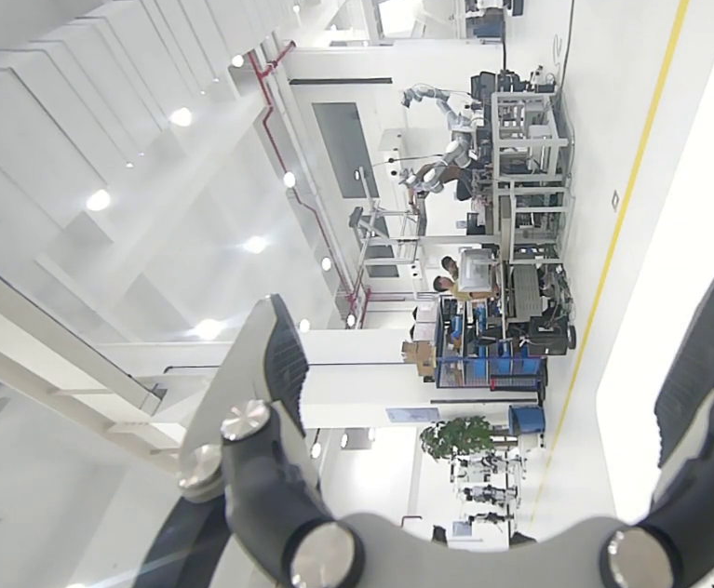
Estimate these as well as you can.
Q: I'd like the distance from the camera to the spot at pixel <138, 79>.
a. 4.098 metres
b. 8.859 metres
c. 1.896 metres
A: a
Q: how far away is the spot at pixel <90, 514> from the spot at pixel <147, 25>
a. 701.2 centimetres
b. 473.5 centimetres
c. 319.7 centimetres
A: b
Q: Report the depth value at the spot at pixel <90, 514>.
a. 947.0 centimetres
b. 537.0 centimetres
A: b
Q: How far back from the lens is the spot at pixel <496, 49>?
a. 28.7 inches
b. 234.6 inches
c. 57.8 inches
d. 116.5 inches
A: b
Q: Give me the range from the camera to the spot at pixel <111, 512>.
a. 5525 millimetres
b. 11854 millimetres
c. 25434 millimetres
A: a
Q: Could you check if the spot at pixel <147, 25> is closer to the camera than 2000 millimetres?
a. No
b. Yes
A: a
